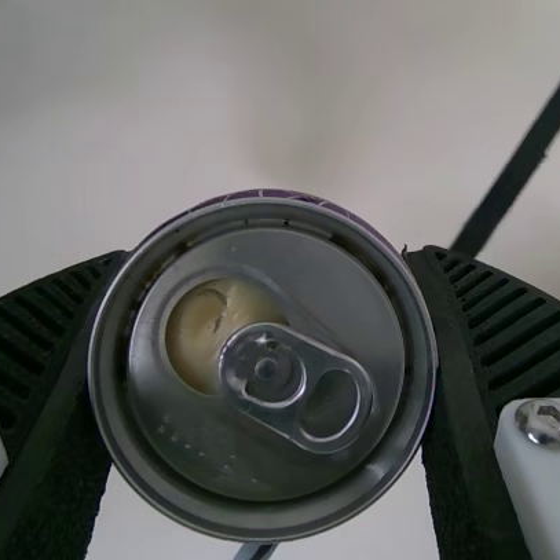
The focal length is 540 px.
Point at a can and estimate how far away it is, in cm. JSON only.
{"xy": [264, 357], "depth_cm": 8.5}
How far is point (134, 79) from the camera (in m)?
0.326
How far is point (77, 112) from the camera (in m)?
0.322
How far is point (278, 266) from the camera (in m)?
0.090
